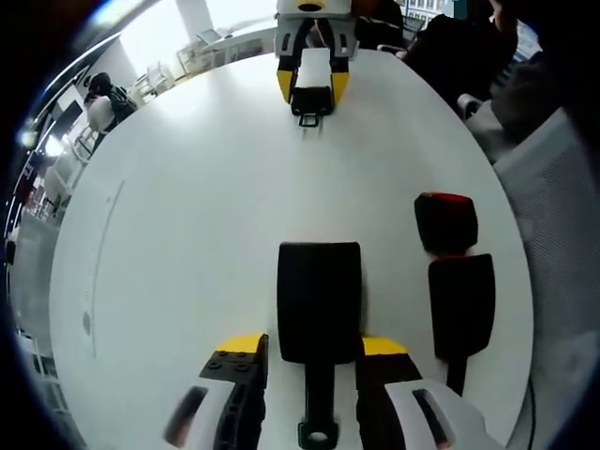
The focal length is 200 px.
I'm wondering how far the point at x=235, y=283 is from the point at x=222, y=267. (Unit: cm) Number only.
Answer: 1.7
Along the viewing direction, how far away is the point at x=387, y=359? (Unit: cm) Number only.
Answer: 6.9
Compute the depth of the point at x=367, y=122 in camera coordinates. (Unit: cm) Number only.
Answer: 19.2
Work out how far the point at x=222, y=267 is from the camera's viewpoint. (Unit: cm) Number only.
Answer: 14.4
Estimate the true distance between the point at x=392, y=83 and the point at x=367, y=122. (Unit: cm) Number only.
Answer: 14.8
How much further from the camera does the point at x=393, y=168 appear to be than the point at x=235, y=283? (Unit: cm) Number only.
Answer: 2.8
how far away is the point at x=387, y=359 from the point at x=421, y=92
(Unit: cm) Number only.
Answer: 37.0
